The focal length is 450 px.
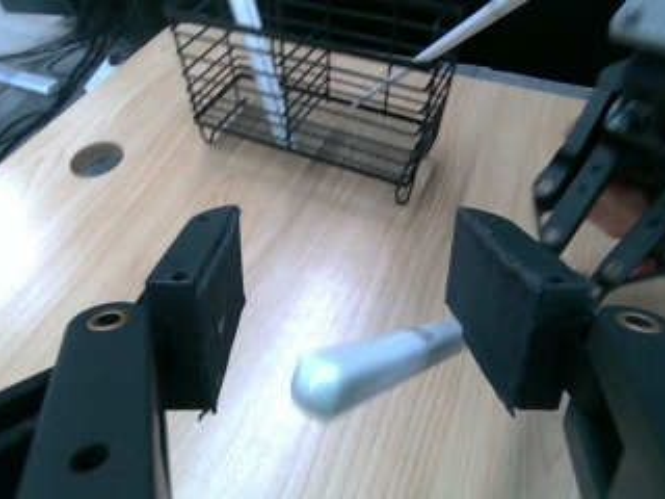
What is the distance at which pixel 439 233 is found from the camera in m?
0.35

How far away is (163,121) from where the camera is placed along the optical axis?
448 mm

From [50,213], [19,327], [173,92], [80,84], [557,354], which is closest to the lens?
[557,354]

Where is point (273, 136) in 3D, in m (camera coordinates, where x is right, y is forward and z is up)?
(-0.056, 0.421, 0.106)

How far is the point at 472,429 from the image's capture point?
0.27 m

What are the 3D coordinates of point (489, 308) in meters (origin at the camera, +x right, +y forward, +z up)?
(0.033, 0.095, -0.012)

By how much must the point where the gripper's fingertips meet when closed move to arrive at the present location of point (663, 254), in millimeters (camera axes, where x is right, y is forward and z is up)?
(121, 61, 5)

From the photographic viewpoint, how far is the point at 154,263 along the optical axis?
1.116 ft

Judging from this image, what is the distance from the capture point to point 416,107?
1.458 ft

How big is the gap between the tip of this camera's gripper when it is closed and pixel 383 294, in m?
0.21

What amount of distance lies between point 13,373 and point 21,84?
1.71 metres

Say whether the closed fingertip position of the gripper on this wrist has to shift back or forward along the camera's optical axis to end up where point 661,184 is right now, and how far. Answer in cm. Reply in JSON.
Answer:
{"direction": "forward", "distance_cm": 8.1}

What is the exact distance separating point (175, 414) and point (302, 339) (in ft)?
0.30

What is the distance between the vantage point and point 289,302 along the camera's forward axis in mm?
318

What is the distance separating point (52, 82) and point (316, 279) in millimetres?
1690

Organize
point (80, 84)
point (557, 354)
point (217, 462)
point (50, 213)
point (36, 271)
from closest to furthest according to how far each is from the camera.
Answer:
1. point (557, 354)
2. point (217, 462)
3. point (36, 271)
4. point (50, 213)
5. point (80, 84)

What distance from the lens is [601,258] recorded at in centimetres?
33.8

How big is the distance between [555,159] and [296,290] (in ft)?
0.62

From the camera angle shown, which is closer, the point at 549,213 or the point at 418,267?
the point at 549,213

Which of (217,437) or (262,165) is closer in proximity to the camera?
(217,437)

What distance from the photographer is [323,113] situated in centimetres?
44.3

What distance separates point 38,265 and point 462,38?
1.103 feet

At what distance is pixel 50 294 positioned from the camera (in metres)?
0.32

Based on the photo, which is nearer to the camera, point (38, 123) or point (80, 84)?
point (38, 123)

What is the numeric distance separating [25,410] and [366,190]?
1.101 feet

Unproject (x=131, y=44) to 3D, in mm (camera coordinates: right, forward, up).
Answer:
(-790, 1741, 806)

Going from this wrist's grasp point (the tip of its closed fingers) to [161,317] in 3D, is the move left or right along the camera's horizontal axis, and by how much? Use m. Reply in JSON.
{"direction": "left", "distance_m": 0.036}
